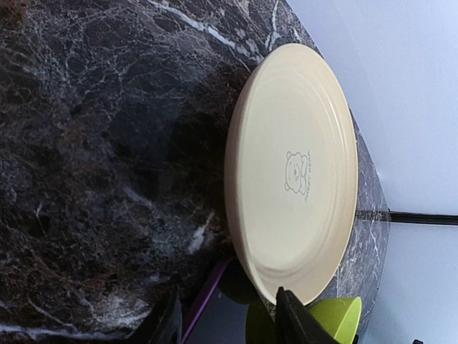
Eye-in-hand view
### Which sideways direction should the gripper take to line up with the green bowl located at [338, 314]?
right

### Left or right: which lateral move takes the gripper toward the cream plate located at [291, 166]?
right

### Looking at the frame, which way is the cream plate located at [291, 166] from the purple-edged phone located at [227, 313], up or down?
up

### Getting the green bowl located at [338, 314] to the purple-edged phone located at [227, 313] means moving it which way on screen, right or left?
left

